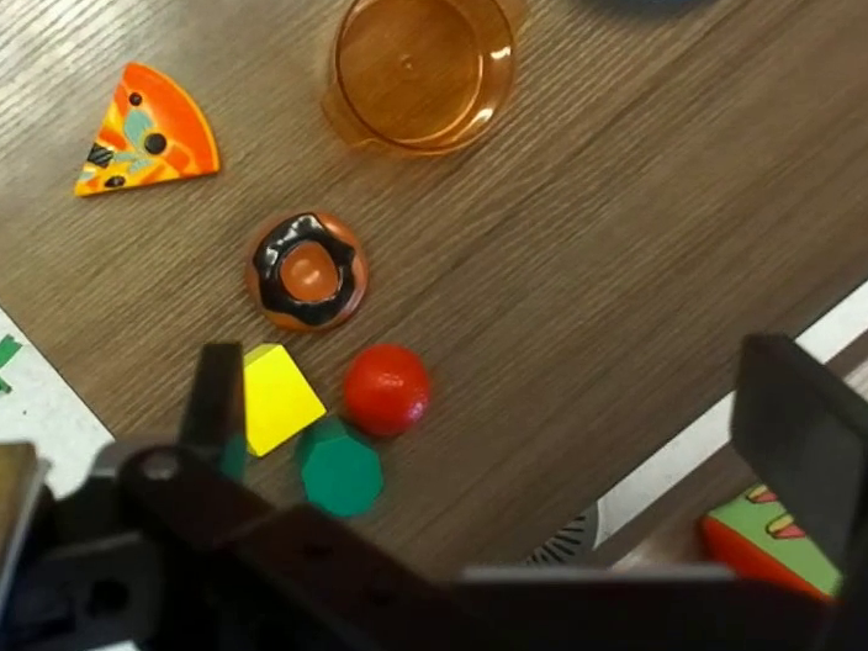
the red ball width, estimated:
4.1 cm
